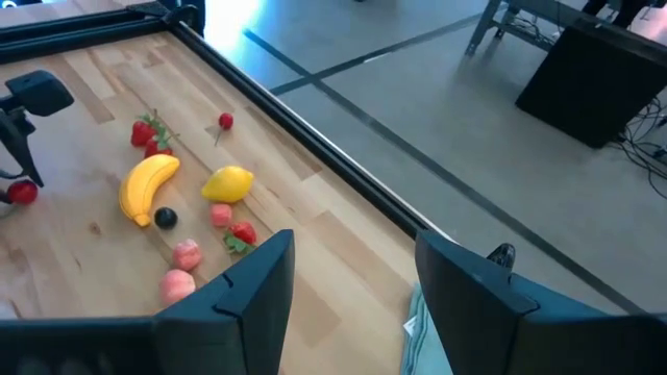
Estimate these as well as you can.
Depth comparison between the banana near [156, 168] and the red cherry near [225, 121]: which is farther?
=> red cherry
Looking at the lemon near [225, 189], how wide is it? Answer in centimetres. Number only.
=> 4.6
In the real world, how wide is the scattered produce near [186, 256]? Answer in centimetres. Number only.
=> 2.7
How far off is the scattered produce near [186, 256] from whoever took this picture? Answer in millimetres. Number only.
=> 342
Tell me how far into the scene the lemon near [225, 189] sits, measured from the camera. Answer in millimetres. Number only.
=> 392
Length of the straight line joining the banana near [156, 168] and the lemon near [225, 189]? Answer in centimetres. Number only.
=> 8.7
